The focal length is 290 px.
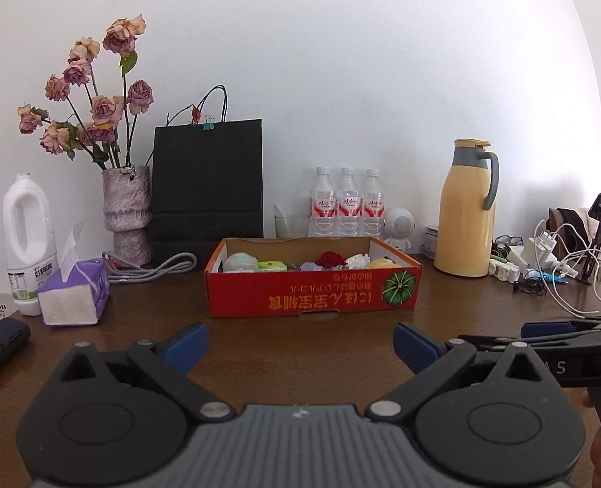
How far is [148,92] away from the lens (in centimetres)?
48.6

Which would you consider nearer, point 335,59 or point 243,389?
point 243,389

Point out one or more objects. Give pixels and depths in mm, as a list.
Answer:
- cluttered wooden desk [303, 343]: 349 mm
- red cardboard box [314, 296]: 411 mm

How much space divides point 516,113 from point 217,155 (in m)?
0.98

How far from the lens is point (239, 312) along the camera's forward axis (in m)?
0.41

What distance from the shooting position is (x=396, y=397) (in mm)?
63

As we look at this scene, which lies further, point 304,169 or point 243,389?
point 304,169

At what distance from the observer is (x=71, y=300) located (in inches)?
12.62

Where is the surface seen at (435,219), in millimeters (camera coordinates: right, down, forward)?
(392, -74, 785)

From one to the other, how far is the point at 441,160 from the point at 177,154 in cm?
69.6

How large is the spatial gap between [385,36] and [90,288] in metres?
0.90

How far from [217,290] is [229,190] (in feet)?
0.91

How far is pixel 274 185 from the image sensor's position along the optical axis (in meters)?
0.72

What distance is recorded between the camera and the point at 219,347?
0.33 meters

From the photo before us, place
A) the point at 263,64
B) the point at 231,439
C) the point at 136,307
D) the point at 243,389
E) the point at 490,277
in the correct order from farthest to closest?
1. the point at 263,64
2. the point at 490,277
3. the point at 136,307
4. the point at 243,389
5. the point at 231,439

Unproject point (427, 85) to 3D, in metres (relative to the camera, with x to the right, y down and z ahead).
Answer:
(0.362, -0.459, 0.694)

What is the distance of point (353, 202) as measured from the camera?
69.4 cm

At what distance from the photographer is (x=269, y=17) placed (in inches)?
24.07
